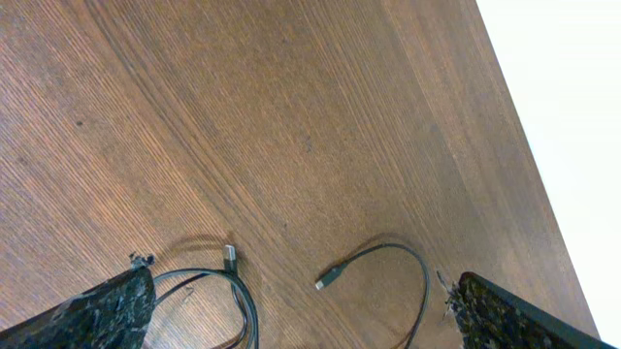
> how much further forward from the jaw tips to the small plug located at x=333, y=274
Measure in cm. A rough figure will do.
Around 19cm
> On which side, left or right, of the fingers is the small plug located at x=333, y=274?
Right
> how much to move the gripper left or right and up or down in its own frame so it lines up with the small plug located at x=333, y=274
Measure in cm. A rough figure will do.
Right 2cm, down 17cm
